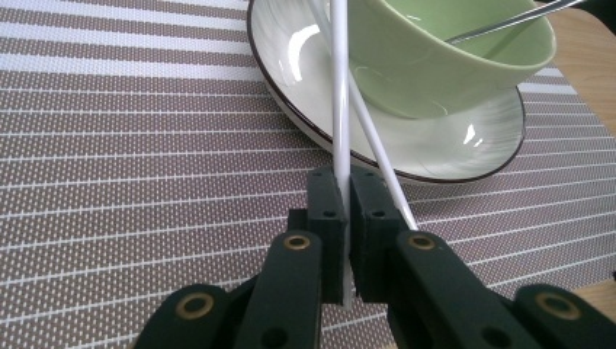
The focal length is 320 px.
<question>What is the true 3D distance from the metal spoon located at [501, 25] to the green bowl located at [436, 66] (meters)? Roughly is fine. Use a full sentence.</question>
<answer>The actual distance between the metal spoon located at [501, 25] and the green bowl located at [436, 66] is close to 0.08 meters.</answer>
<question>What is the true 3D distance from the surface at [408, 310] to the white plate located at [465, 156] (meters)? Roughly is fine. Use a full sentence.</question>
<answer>The actual distance between the surface at [408, 310] and the white plate located at [465, 156] is close to 0.15 meters.</answer>
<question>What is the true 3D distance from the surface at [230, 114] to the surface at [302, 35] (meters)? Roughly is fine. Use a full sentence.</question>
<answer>The actual distance between the surface at [230, 114] and the surface at [302, 35] is close to 0.08 meters.</answer>
